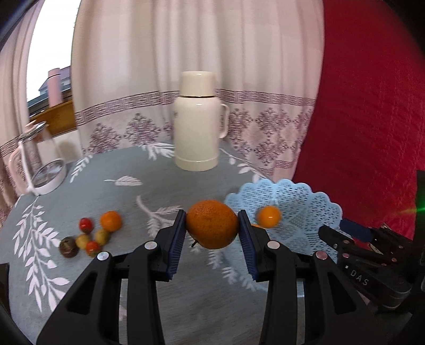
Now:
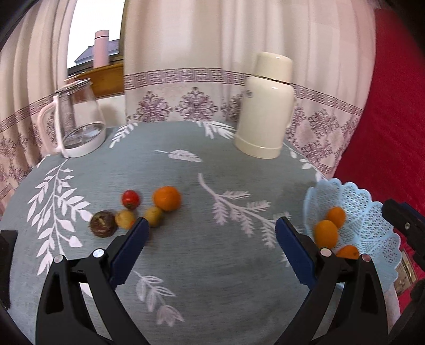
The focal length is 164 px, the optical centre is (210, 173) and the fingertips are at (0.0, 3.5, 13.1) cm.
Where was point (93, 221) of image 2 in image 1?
[60, 246]
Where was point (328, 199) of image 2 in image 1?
[259, 200]
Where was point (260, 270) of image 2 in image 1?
[188, 273]
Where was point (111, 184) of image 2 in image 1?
[73, 215]
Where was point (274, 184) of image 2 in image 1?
[207, 194]
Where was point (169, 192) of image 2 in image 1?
[112, 216]
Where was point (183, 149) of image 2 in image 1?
[128, 175]
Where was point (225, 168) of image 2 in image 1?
[162, 187]
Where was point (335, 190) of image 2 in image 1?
[267, 190]
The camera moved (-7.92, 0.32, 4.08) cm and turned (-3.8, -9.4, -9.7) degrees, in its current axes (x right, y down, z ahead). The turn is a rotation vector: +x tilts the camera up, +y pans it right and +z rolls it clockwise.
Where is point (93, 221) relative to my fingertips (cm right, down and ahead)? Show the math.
Same point in image 1: (60, 246)
Lens distortion: too large to triangulate
Estimated depth ≈ 17.1 cm
Right of the camera ≈ -15.8 cm
Down from the camera ≈ 6.4 cm
From the fingertips = (right, down, depth) - fingertips = (-15.8, 6.4, 17.1) - (0.0, 3.5, 13.1) = (-15.8, 2.9, 4.0) cm
If I closed now, would that point be between the fingertips? no
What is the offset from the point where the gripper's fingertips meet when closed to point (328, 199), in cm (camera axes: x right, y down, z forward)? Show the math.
Same point in image 1: (259, 200)
Lens distortion: too large to triangulate
Estimated depth ≈ 23.0 cm
Right of the camera ≈ 20.5 cm
Down from the camera ≈ 4.5 cm
From the fingertips = (right, down, depth) - fingertips = (20.5, 4.5, 23.0) - (0.0, 3.5, 13.1) = (20.5, 1.0, 9.9) cm
If I closed now, would that point be between the fingertips? no
